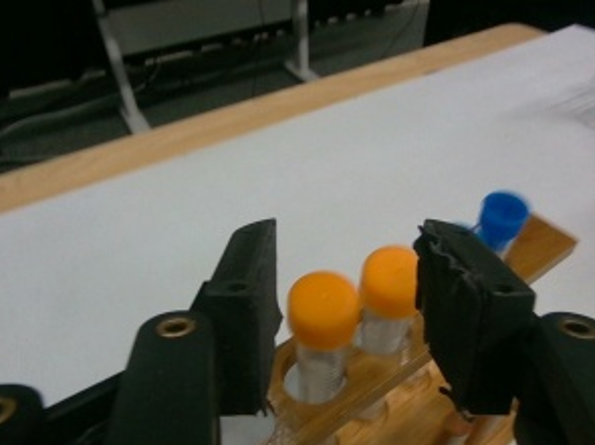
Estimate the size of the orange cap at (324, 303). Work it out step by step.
Real span ≈ 2.2 cm
Endpoints: (324, 272), (324, 349)
Apparent span = 349 - 272 = 77 px
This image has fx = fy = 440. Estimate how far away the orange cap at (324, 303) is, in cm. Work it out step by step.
Distance from the camera = focal length × real span / apparent span = 440 × 2.2 / 77 = 12.6 cm
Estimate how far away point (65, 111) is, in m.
1.735
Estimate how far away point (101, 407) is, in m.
0.067
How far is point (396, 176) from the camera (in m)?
0.376
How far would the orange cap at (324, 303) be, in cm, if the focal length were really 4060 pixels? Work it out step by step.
Distance from the camera = focal length × real span / apparent span = 4060 × 2.2 / 77 = 116.0 cm
